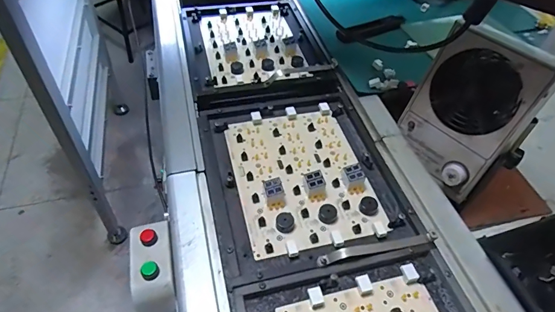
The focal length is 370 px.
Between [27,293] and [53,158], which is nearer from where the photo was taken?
[27,293]

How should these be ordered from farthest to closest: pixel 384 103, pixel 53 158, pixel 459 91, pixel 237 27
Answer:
pixel 53 158
pixel 237 27
pixel 384 103
pixel 459 91

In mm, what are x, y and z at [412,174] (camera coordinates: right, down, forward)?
(177, 24, 489)

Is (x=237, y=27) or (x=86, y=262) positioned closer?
(x=237, y=27)

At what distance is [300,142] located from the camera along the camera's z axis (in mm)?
528

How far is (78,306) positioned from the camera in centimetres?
109.8

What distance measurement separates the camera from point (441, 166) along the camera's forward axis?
54.8cm

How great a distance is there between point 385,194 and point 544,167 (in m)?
1.781

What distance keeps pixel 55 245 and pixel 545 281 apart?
51.78 inches

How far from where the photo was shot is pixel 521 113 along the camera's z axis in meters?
0.465

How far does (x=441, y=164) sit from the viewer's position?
547mm

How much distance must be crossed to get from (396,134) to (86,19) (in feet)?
3.647

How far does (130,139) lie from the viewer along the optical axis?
4.758 feet

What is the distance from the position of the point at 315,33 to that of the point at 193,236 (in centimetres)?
46.7

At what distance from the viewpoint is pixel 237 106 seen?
0.563 m

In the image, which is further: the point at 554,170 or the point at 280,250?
the point at 554,170

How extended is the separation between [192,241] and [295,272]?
118 millimetres

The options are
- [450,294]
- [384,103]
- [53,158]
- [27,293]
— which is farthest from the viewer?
[53,158]

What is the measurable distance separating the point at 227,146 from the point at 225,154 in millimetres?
18

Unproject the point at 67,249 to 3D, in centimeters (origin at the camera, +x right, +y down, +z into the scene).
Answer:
(-68.4, 30.6, 121.8)

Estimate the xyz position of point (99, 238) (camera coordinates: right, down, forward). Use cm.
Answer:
(-58.5, 27.1, 122.8)

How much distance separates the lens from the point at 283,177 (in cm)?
48.6

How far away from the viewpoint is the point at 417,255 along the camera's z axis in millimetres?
416
